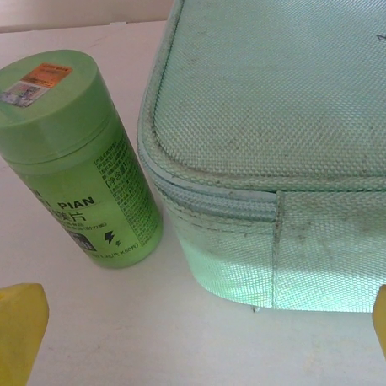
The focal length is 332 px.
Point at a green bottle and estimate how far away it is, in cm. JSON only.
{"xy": [72, 158], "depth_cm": 12.2}
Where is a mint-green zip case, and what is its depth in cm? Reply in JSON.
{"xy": [317, 150], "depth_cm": 10.3}
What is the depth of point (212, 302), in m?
0.167
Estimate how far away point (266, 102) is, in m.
0.120
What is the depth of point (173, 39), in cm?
16.0
